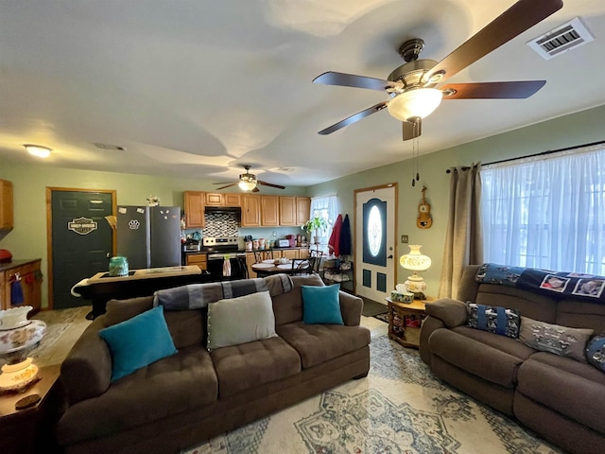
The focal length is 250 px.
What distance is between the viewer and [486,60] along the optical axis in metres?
1.56

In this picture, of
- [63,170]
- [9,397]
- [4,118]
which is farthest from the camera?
[63,170]

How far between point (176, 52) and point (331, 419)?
8.82 feet

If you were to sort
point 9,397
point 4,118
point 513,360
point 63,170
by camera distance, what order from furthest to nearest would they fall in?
point 63,170
point 4,118
point 513,360
point 9,397

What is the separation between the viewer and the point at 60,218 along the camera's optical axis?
4273mm

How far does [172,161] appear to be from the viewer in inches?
151

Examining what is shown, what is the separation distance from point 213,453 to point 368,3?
8.85 ft

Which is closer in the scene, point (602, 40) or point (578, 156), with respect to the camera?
point (602, 40)

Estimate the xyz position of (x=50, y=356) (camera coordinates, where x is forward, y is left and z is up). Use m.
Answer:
(2.77, 2.85, -1.46)

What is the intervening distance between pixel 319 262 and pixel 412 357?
2827 millimetres

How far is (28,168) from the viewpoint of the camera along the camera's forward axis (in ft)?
13.3

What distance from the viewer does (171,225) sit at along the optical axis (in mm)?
4402

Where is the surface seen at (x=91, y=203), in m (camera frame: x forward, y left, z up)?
(4.48, 3.87, 0.42)

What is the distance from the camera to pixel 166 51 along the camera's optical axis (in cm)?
143

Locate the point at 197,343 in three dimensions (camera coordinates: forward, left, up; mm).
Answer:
(2111, 908, -1006)

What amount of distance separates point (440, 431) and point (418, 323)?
4.06 feet

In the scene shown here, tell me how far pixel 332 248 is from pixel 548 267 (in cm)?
337

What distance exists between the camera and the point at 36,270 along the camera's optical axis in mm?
4035

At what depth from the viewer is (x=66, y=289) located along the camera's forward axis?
430cm

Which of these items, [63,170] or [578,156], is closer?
[578,156]

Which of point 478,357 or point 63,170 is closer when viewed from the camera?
point 478,357

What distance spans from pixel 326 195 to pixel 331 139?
2.97 metres

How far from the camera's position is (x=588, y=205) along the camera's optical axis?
2262 millimetres
